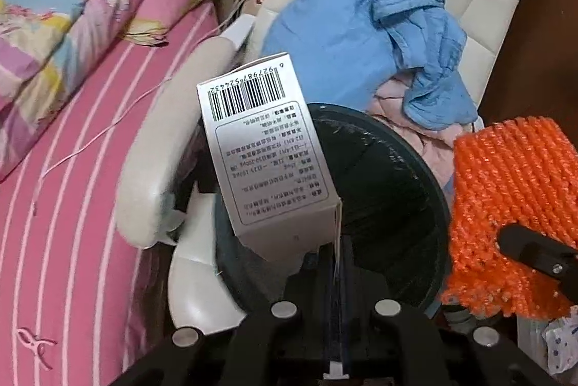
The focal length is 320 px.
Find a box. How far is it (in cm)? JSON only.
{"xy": [283, 205], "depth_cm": 10.1}
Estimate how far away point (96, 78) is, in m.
0.54
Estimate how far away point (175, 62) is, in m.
0.63
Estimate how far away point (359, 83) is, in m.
0.43
